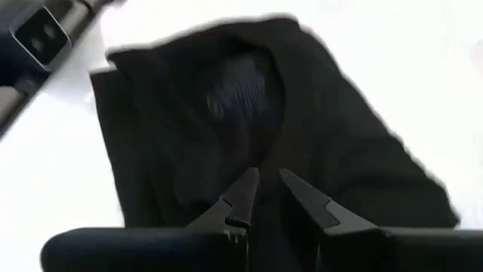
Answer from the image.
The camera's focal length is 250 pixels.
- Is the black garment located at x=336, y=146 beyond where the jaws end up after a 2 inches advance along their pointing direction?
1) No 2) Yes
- 2) Yes
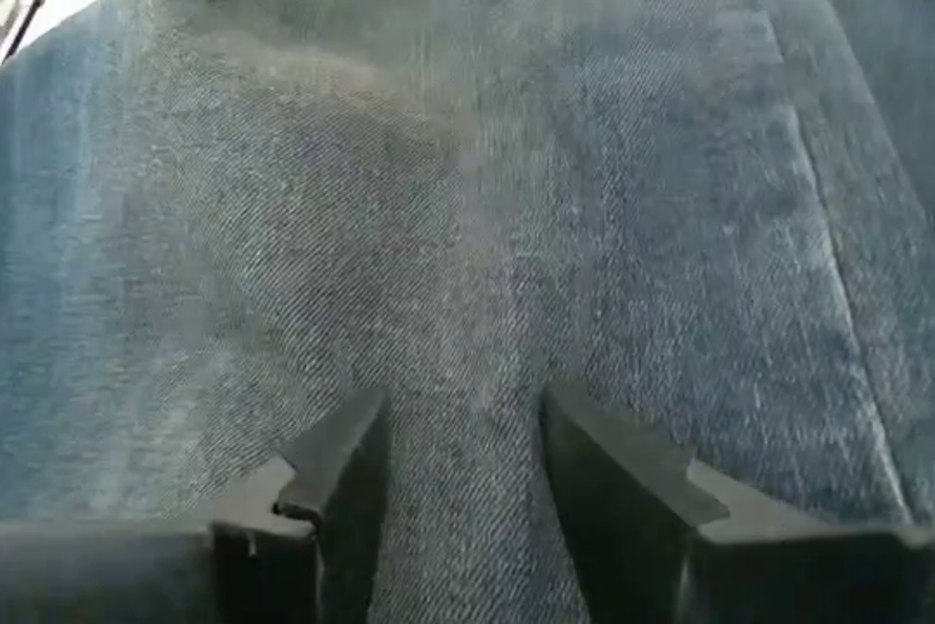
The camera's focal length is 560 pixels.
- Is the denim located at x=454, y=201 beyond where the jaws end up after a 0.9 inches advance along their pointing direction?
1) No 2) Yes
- 2) Yes
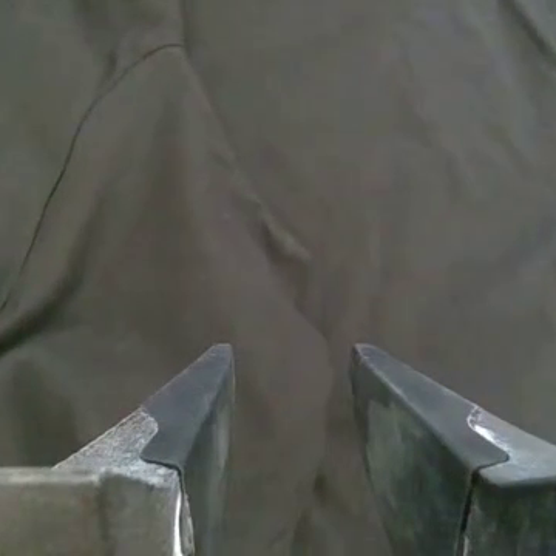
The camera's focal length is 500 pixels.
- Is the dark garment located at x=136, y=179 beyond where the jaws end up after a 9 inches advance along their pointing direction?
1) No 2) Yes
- 1) No
